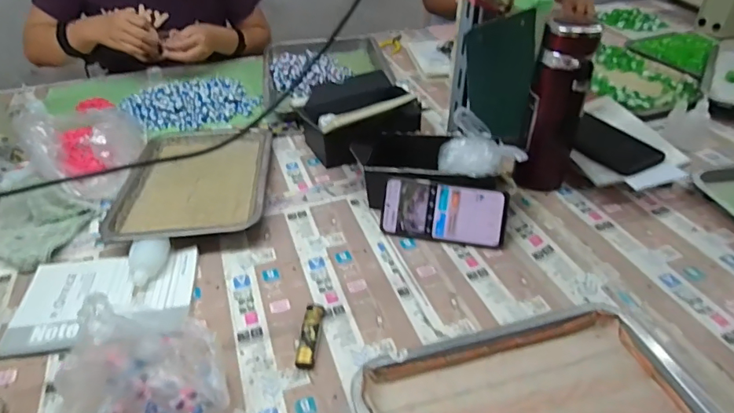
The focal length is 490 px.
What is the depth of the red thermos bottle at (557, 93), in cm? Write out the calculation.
Opposite edges: (576, 19), (534, 190)
Physical span parallel to the image plane ≈ 23.3 cm
Span in the image = √((576 − 534)² + (190 − 19)²) = 176 px
Depth = focal length × physical span / span in the image = 490 × 23.3 / 176 = 64.9 cm
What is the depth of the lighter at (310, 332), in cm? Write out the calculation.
Opposite edges: (316, 303), (302, 369)
Physical span parallel to the image plane ≈ 7.4 cm
Span in the image = √((316 − 302)² + (369 − 303)²) = 67 px
Depth = focal length × physical span / span in the image = 490 × 7.4 / 67 = 54.1 cm
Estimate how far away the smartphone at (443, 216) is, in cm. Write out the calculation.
Opposite edges: (383, 203), (506, 222)
Physical span parallel to the image plane ≈ 16.8 cm
Span in the image = √((506 − 383)² + (222 − 203)²) = 124 px
Depth = focal length × physical span / span in the image = 490 × 16.8 / 124 = 66.4 cm
